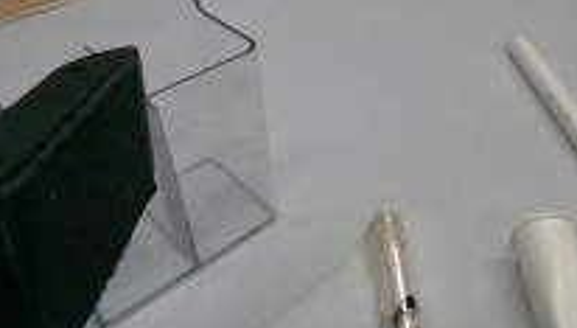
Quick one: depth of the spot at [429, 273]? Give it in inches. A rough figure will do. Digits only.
9

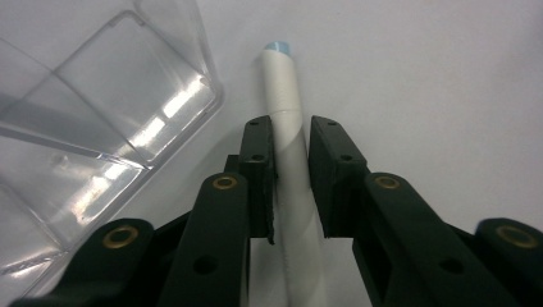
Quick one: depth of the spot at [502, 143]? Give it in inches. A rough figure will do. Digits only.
5

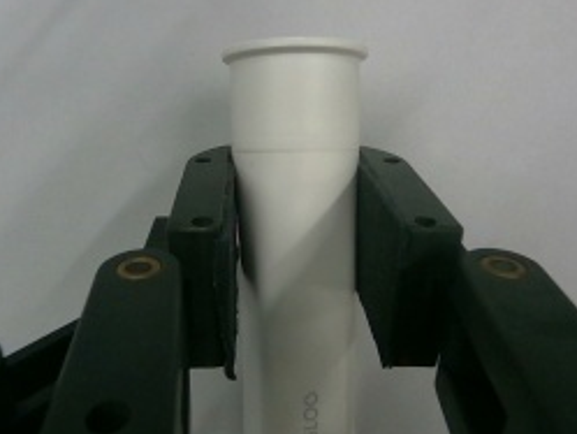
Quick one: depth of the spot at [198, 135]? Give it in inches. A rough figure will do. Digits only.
5

